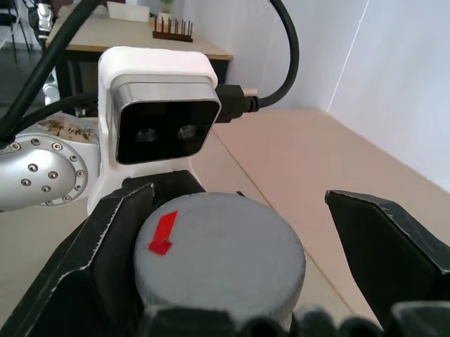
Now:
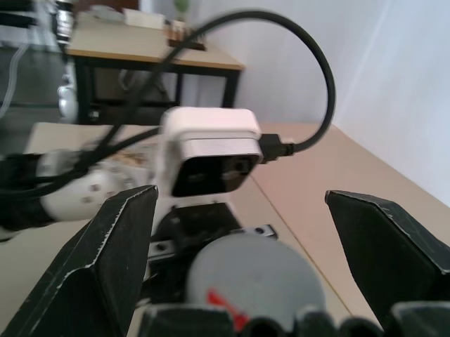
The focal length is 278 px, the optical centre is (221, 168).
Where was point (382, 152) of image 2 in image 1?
[373, 137]
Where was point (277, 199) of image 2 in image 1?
[265, 188]
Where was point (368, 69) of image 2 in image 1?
[357, 51]
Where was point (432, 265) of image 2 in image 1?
on the gripper
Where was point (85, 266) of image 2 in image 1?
on the gripper
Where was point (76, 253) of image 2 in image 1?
on the gripper
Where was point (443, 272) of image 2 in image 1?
on the gripper
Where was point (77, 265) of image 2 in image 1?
on the gripper
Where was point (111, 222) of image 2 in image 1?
on the gripper
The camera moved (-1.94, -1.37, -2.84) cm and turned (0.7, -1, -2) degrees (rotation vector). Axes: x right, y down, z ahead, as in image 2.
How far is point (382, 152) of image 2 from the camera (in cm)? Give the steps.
Match in image 1: (373, 137)
Lens distortion: small
Without the rotation = (373, 137) rotated by (-0.7, 1, 2) degrees = (380, 146)
Disparity in y = 146 - 152 = -6 px, too small to triangulate
Depth: about 68.3 cm
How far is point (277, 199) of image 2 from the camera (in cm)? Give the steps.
Match in image 1: (265, 188)
Lens distortion: small
Without the rotation = (265, 188) rotated by (-0.7, 1, 2) degrees = (269, 193)
Disparity in x = 269 - 277 = -8 px, too small to triangulate
Depth: about 50.0 cm
